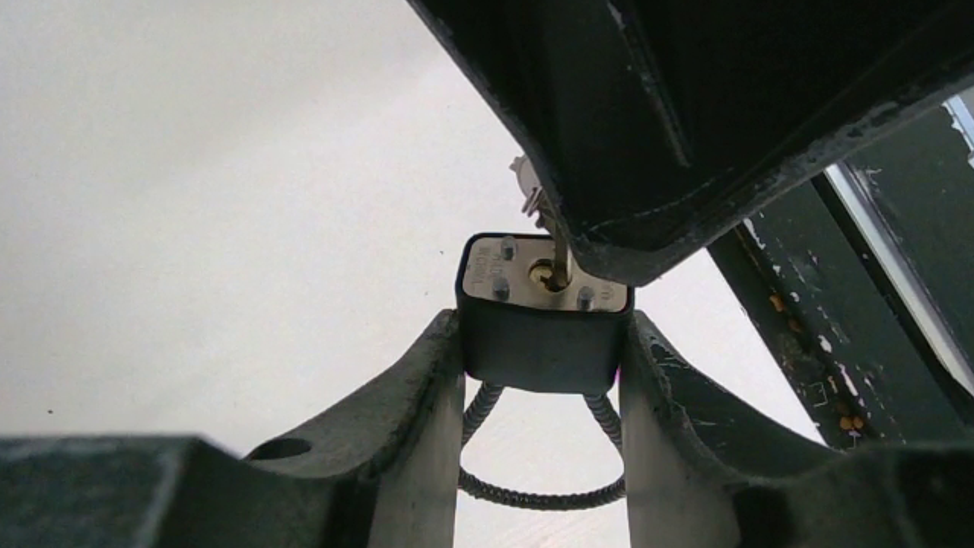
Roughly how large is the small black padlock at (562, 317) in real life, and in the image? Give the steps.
Actual span ≈ 3.2 cm
Edge pixels: (457, 297), (624, 330)
Span in the image = √((624 − 457)² + (330 − 297)²) = 170 px
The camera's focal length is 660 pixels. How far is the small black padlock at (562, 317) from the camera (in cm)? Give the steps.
Distance = focal length × actual span / span in the image = 660 × 3.2 / 170 = 12.4 cm
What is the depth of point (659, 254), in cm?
9.6
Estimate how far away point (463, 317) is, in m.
0.13
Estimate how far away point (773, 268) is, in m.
0.34
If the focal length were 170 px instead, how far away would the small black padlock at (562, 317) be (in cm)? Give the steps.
Distance = focal length × actual span / span in the image = 170 × 3.2 / 170 = 3.2 cm
